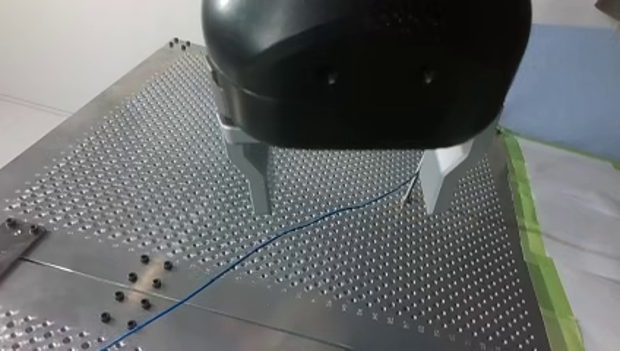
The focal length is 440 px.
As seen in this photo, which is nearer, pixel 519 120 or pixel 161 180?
pixel 161 180

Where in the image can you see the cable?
(239,262)

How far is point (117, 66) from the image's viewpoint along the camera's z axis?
169.2cm

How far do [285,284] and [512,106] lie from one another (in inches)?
38.05

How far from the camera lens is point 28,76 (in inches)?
71.27

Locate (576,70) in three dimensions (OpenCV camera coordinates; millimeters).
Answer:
(753, -341, 1284)

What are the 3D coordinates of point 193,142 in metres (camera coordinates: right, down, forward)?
(-0.211, -0.081, 0.772)

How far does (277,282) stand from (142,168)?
11.52 inches

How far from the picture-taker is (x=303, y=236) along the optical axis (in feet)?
2.123

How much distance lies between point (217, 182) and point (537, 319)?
50.6 cm

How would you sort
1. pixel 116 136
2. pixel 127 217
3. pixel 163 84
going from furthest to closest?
1. pixel 163 84
2. pixel 116 136
3. pixel 127 217

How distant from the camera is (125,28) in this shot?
1.594 meters

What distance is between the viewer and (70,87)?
179.3cm

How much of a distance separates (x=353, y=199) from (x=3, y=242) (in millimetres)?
483

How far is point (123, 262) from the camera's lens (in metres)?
0.546

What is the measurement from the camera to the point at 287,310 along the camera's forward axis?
1.771ft

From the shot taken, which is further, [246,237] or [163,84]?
[163,84]

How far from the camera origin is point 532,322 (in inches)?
23.86
